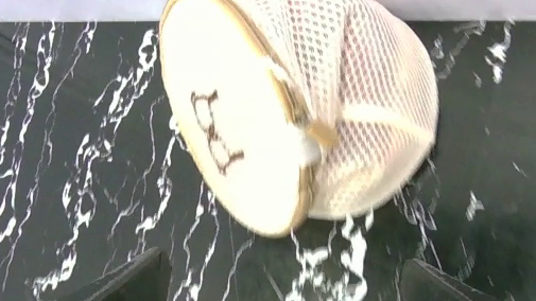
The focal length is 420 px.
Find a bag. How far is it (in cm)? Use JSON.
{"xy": [300, 89], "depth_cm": 20.2}
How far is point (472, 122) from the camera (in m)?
0.280
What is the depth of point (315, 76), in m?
0.214
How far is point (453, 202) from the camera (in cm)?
27.7
